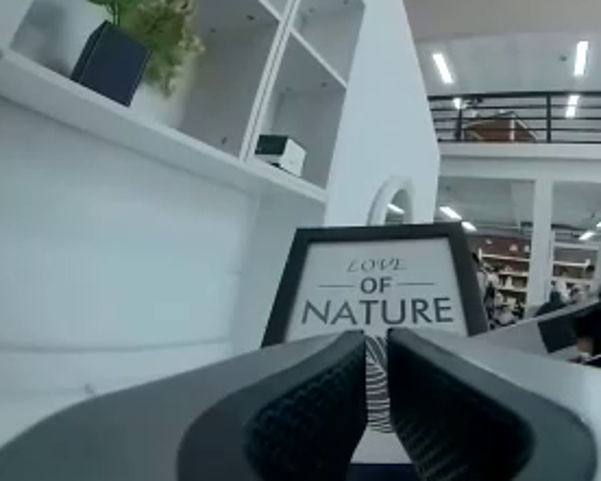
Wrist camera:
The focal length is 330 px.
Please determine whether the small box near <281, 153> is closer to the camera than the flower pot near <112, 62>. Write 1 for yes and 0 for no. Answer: 0
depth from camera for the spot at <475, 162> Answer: 378.0 cm.
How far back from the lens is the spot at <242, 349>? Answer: 94.4 cm.
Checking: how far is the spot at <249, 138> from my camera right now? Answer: 60.6 cm.
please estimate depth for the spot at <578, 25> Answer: 315.4 cm.
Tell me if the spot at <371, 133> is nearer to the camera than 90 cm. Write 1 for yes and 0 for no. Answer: 0
